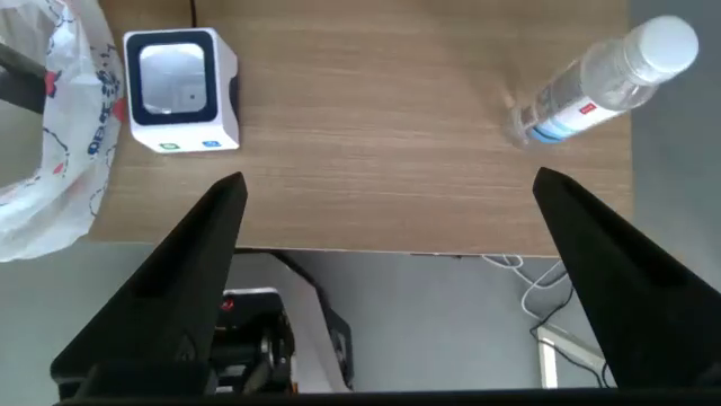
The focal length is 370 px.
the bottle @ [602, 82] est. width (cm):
5.4
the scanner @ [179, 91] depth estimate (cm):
36.1
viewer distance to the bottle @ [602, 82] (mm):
263
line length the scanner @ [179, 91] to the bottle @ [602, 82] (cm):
36.5
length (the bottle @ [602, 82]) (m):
0.167
